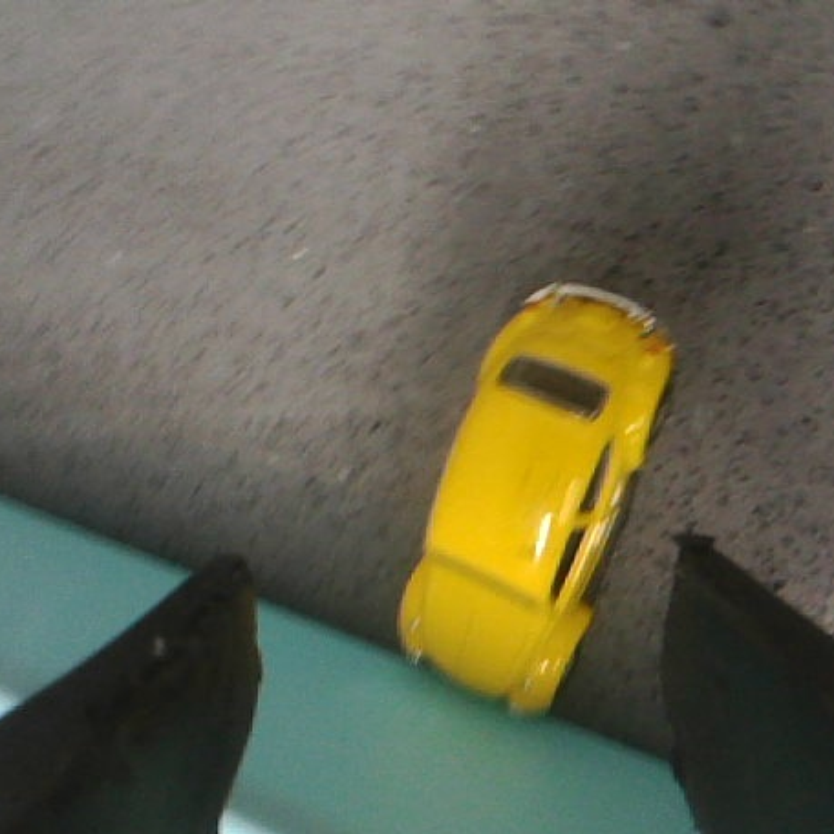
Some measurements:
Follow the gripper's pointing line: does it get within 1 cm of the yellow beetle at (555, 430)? no
